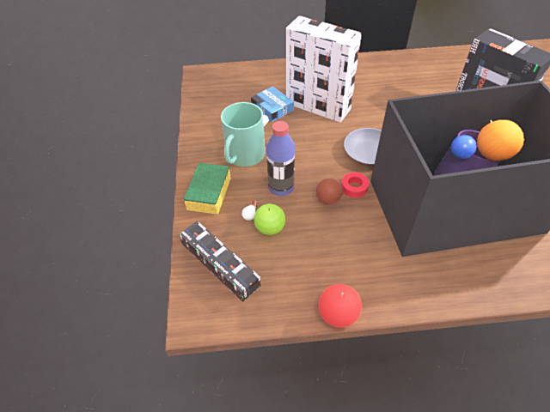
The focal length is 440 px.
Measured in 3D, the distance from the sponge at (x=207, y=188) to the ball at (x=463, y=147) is 49.8cm.
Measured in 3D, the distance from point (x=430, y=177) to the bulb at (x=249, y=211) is 36.5cm.
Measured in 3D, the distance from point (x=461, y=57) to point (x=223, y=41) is 163.9cm.
